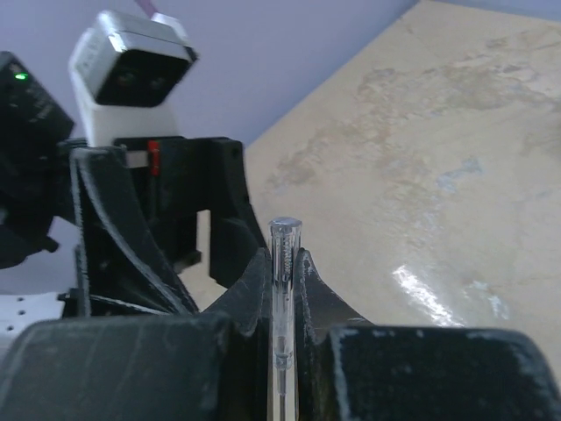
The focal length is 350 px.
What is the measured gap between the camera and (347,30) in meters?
0.656

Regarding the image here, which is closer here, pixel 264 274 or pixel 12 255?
pixel 264 274

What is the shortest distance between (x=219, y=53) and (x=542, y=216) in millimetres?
521

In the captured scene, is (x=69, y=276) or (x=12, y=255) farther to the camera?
(x=69, y=276)

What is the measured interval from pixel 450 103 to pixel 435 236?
0.213 metres

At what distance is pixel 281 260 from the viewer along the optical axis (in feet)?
0.404

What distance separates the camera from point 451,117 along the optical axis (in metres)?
0.470

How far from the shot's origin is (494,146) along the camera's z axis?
416mm

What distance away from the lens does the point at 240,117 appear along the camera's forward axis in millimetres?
658

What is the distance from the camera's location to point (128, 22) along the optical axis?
15.9 centimetres

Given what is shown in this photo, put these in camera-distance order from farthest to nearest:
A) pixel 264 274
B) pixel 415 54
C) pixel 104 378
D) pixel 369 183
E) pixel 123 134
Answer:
pixel 415 54 > pixel 369 183 > pixel 123 134 > pixel 264 274 > pixel 104 378

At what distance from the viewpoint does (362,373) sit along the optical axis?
31 millimetres

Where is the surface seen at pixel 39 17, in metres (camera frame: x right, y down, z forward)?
(-0.334, -0.267, 0.458)

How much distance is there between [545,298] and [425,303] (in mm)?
105

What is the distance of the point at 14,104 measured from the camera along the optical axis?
0.194m

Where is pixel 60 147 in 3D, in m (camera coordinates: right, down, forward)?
(-0.145, -0.043, 0.218)

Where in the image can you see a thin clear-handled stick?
(285,281)
